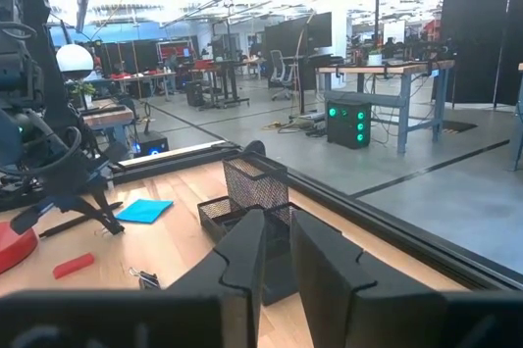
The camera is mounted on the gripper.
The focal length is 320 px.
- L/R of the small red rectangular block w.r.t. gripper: left
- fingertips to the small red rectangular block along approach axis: 0.254 meters
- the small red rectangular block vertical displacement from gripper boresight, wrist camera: 0.206 meters down
